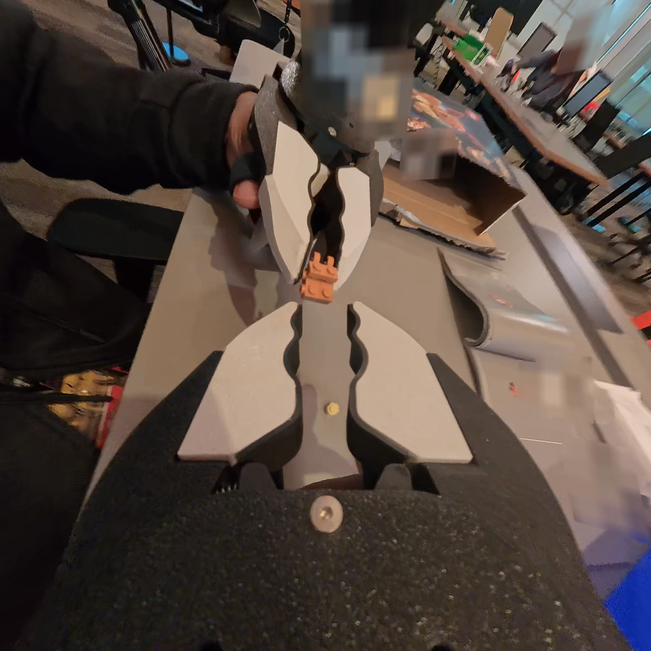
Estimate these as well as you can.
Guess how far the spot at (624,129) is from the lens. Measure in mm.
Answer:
3643 millimetres
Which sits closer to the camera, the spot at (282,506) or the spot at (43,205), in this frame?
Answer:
the spot at (282,506)
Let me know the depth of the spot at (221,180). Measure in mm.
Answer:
264 millimetres
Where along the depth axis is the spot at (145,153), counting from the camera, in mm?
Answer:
253 millimetres
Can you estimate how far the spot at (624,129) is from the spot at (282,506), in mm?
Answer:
5993 millimetres
